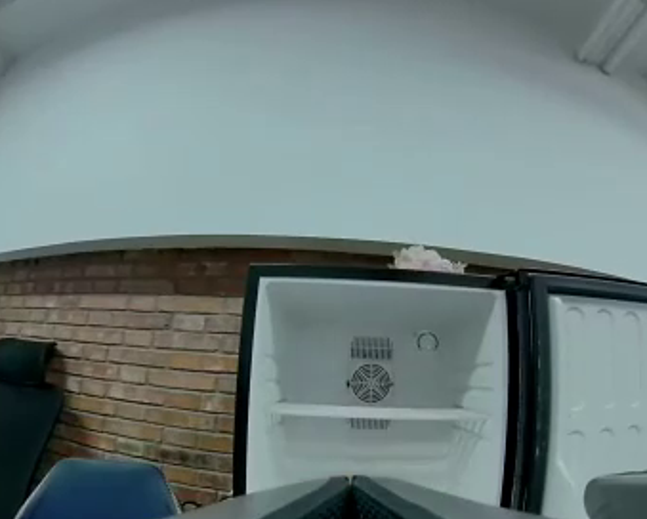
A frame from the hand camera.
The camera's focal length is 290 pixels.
**What is the distance between the camera and the surface at (x=222, y=311) in cm? Leave out the unit.**
88.2

**Does the surface at (x=331, y=231) appear deeper in the image than the surface at (x=497, y=325)?**
yes

**Between the surface at (x=497, y=325) and the surface at (x=331, y=231), how far is it in cm? Leave out the unit.**
51.1

**Checking: how far is the surface at (x=359, y=113) from the surface at (x=157, y=187) in cm? Leave out the unit.**
70.2

**which is deeper the surface at (x=157, y=187) or the surface at (x=277, y=374)**
surface at (x=157, y=187)

